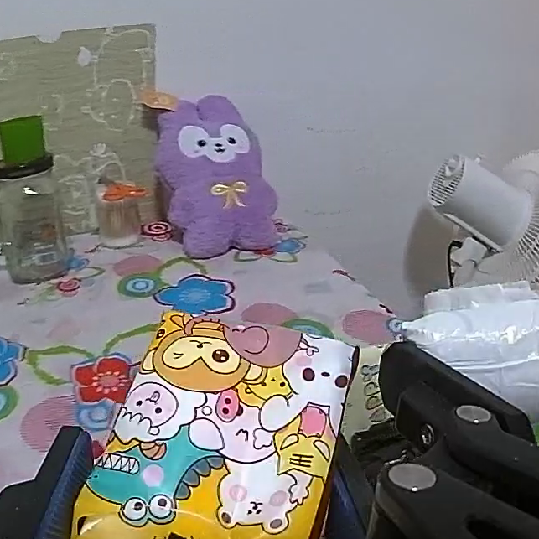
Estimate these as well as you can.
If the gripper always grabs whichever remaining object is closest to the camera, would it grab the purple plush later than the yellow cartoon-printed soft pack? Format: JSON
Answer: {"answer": "yes"}
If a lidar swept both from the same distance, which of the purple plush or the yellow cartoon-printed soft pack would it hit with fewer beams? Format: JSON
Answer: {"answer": "the yellow cartoon-printed soft pack"}
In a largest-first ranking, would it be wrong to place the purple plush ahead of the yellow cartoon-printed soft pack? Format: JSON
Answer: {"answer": "no"}
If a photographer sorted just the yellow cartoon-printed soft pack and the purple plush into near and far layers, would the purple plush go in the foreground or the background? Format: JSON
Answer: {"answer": "the background"}
